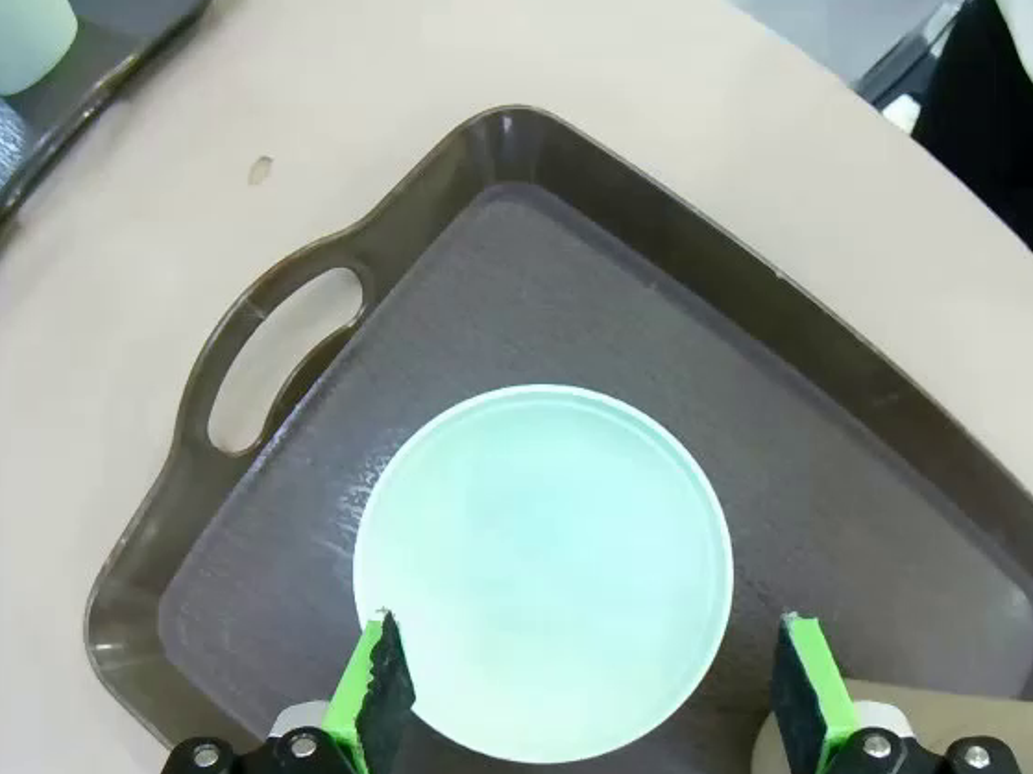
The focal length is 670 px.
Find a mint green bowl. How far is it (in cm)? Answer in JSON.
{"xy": [546, 568], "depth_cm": 19.7}
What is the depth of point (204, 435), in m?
0.218
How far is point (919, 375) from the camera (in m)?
0.283
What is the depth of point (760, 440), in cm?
26.3
